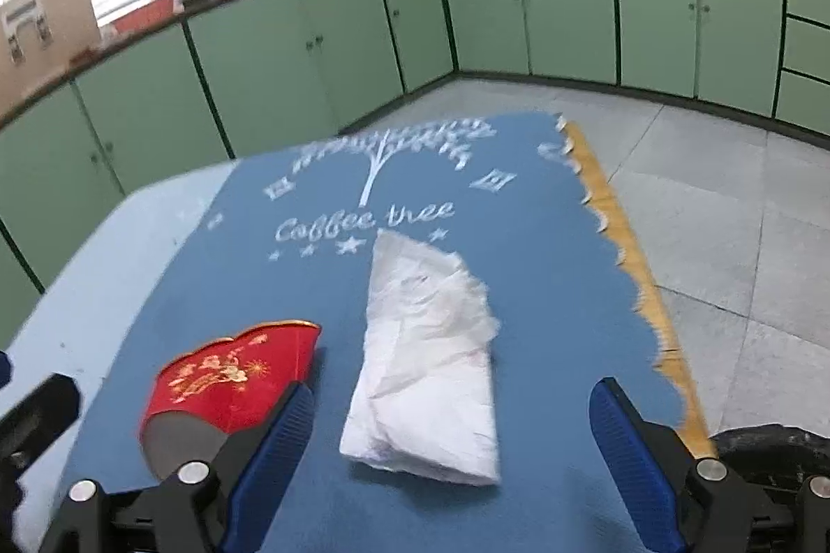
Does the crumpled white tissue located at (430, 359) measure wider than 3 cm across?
yes
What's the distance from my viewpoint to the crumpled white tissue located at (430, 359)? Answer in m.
0.173 m
